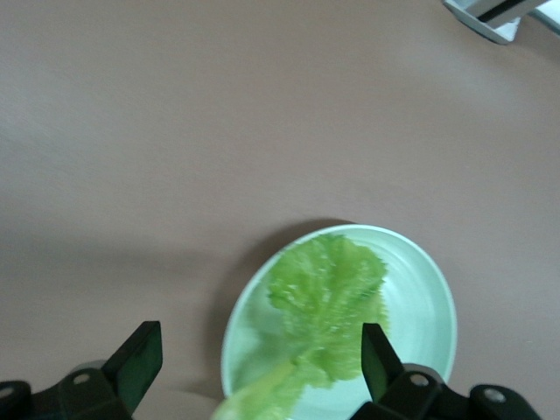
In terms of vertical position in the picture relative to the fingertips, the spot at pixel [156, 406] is further down.
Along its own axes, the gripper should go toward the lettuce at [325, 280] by 4.3 centimetres to the right and 0.3 centimetres up.
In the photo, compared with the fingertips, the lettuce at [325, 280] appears higher.
